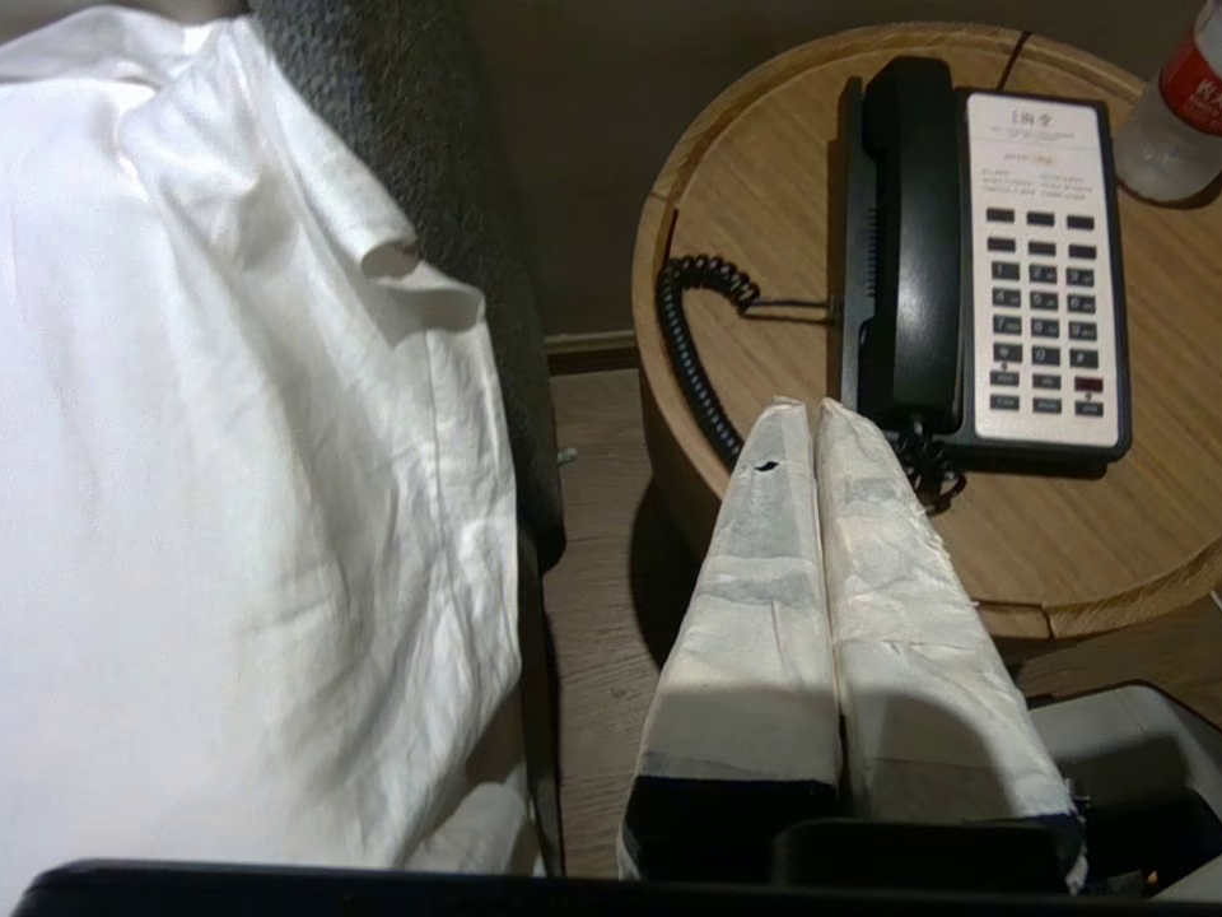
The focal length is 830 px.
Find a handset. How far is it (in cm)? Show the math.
Pixel: (909, 110)
Edge pixels: (877, 245), (960, 245)
Size in pixels = 960 - 877 = 83 px
Actual size ≈ 4.1 cm
Depth = focal length * actual size / size in pixels = 830 * 4.1 / 83 = 41.0 cm
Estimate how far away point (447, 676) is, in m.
0.397
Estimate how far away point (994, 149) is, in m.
0.462
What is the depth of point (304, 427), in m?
0.352
